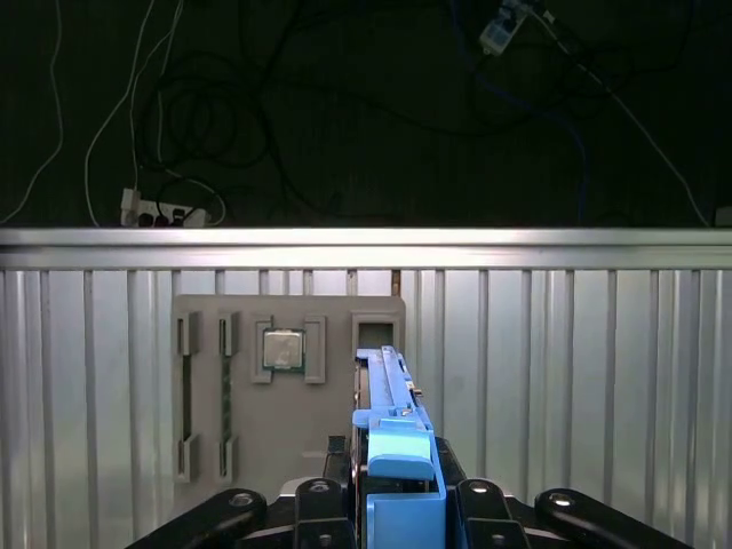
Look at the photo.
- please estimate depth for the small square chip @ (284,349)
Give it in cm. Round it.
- approx. 39 cm
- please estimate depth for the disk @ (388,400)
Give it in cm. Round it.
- approx. 17 cm
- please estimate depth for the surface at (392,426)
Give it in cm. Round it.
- approx. 13 cm
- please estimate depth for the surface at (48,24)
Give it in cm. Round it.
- approx. 122 cm
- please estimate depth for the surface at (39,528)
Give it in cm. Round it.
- approx. 41 cm
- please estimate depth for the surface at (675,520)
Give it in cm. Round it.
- approx. 42 cm
